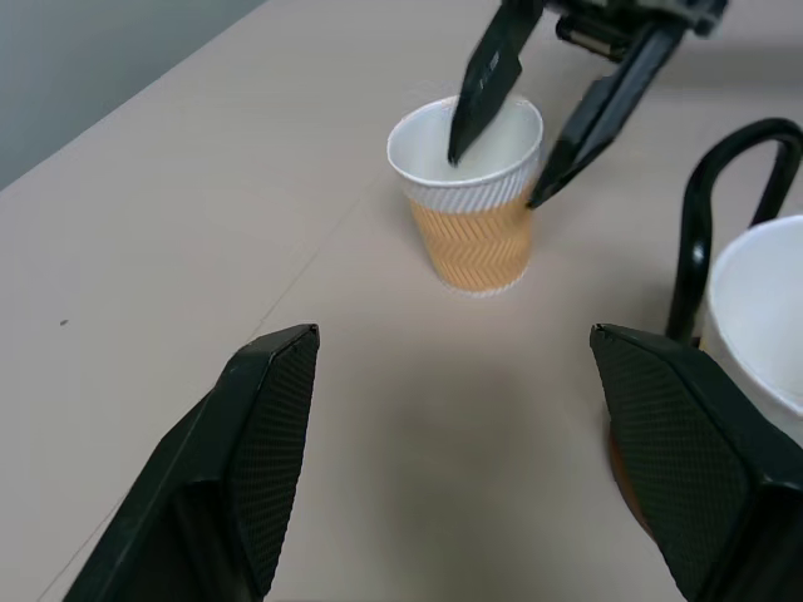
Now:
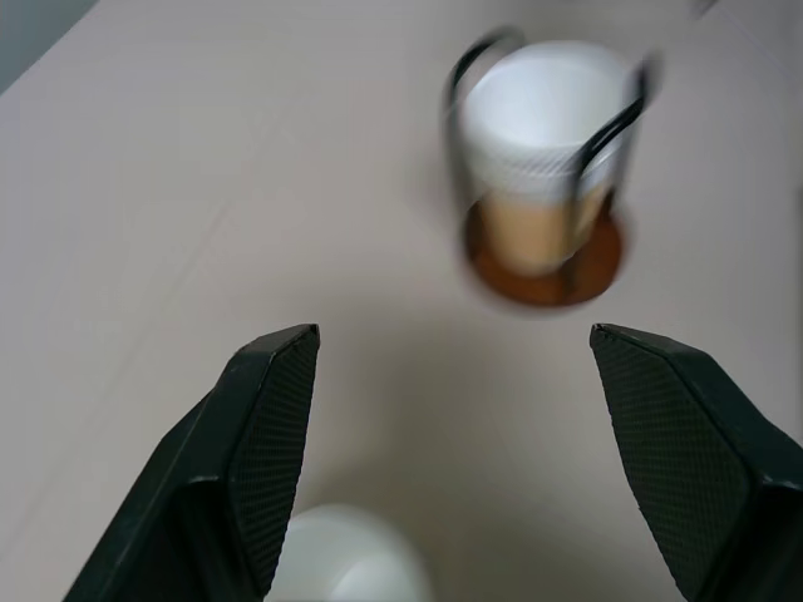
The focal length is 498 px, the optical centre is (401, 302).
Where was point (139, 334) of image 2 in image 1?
[124, 478]
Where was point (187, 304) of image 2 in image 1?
hidden
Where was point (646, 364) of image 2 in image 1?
on the gripper
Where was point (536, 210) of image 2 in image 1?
hidden
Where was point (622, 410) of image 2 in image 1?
on the gripper
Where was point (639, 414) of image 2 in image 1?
on the gripper
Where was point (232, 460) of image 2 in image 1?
on the gripper
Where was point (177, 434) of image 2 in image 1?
on the gripper
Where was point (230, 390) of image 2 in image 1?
on the gripper
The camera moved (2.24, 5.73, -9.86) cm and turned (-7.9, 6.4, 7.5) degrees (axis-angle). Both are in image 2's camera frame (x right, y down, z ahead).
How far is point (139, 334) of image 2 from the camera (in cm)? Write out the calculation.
Same point in image 1: (124, 478)
Lens distortion: small
With the camera's turn undone = (124, 478) rotated by (7.9, -6.4, -7.5) degrees = (83, 452)
Disparity in y = 452 - 334 = 118 px
Pixels from centre = 452 - 302 = 150 px
Depth = (focal length * move down - pixels from centre * move ahead) / disparity = (498 * 5.73 - 150 * (-9.86)) / 118 = (2853.54 - (-1479)) / 118 = 4332.54 / 118 = 36.7 cm
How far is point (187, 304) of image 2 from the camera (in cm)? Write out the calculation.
Same point in image 1: hidden, so can't triangulate
Depth by eye ≈ 36.1 cm
